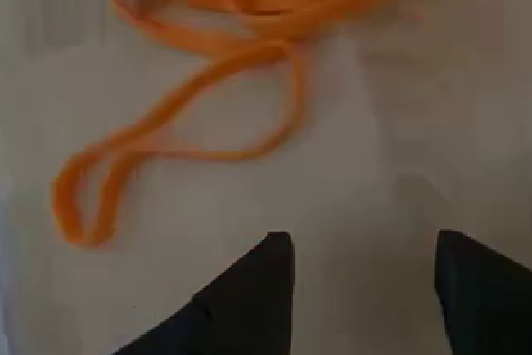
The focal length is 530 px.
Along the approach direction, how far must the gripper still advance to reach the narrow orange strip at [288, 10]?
Something like 3.8 cm.

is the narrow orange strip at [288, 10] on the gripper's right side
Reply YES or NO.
NO.

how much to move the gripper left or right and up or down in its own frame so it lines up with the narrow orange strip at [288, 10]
Go 1.9 cm to the left and 4.6 cm up.

